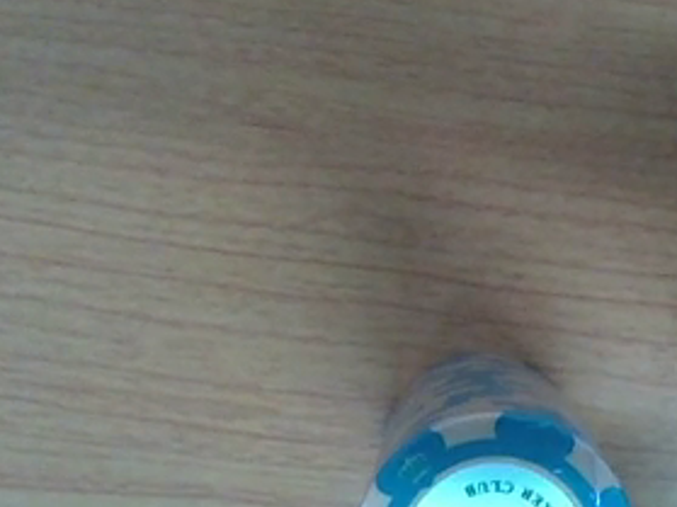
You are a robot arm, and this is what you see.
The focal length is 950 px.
The distance between the lens and point [323, 311] is 199 millimetres.
Measured from the camera, point [66, 173] is 205 millimetres away.
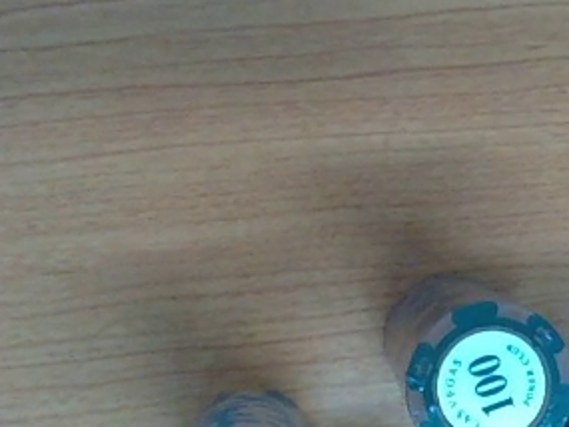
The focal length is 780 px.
The distance between the lens and point [184, 424] is 245 millimetres.
Measured from the camera, point [268, 146] is 246 millimetres away.
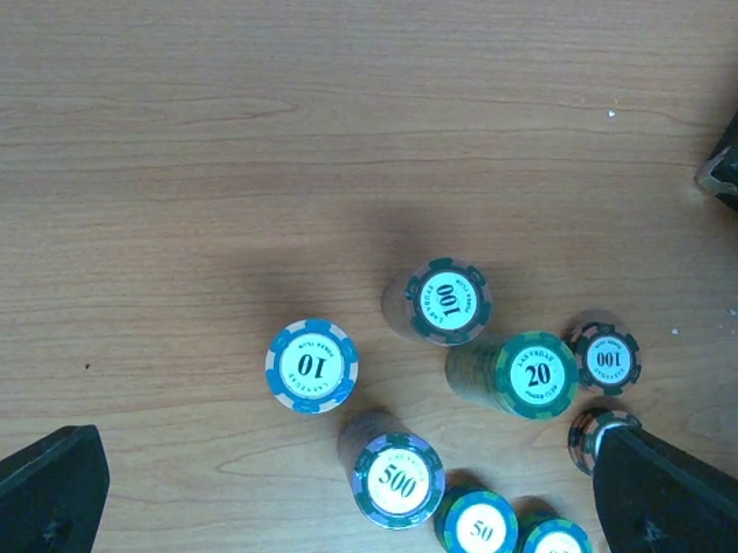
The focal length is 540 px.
The distance between the lens and point [125, 130] is 296 millimetres.
Measured from the camera, point [367, 407] is 297 millimetres away.
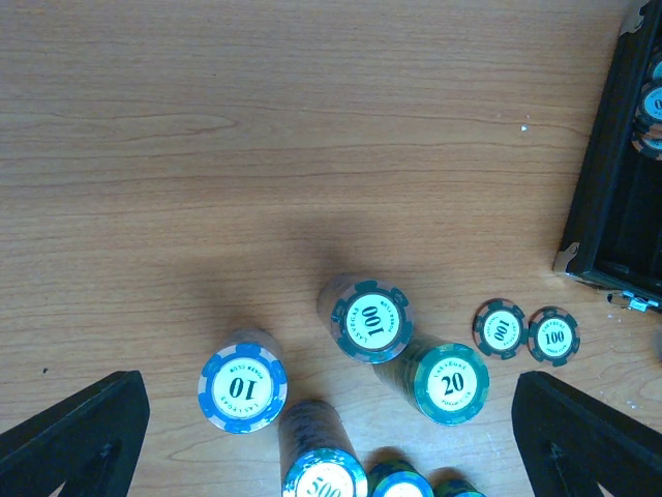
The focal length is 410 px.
The distance between the lens and point [502, 95] is 284 millimetres.
Measured from the camera, point [185, 18] is 255 millimetres away.
